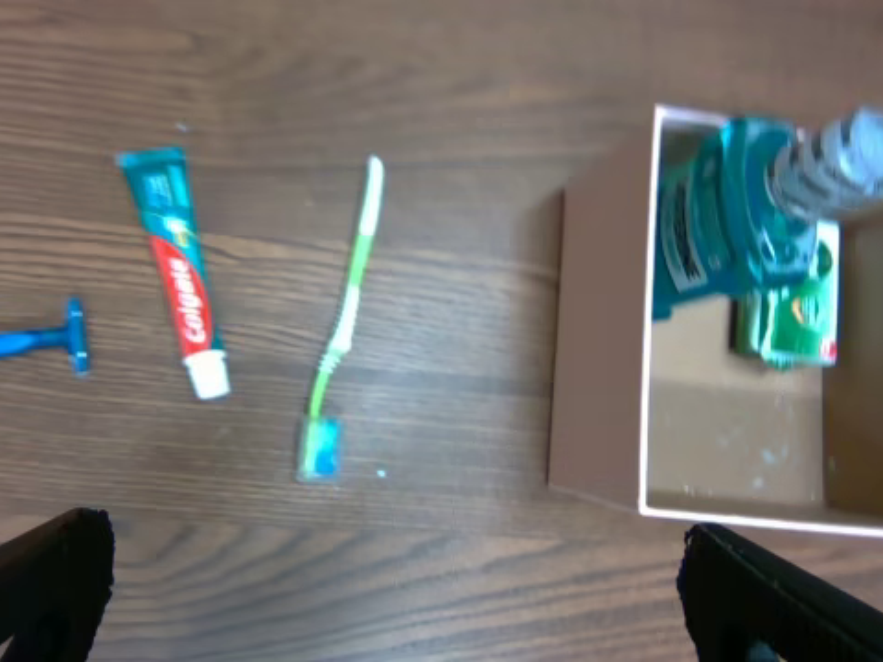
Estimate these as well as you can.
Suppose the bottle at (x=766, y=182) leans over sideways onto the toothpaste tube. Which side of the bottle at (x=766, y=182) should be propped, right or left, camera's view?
left
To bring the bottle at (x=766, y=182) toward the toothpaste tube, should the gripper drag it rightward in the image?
no
